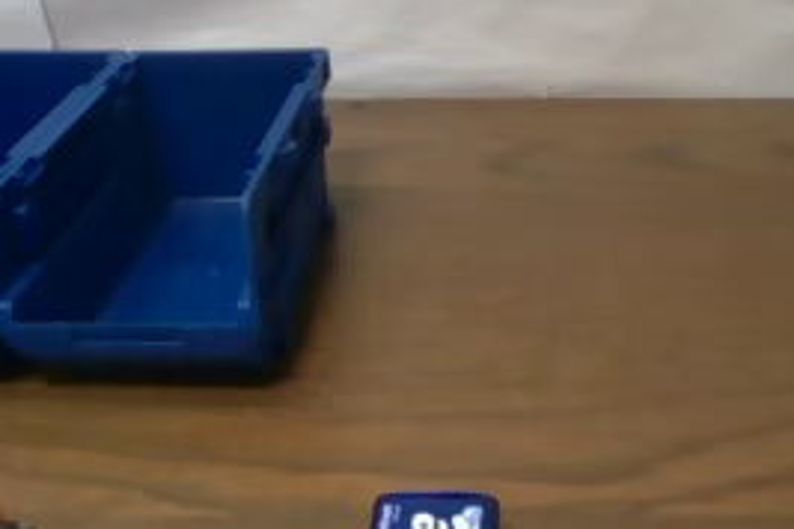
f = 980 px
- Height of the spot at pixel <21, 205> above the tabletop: 7.2 centimetres
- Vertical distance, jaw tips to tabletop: 17.0 centimetres
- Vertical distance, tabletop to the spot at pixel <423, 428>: 0.0 centimetres
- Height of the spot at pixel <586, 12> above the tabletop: 5.9 centimetres
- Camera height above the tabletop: 24.7 centimetres
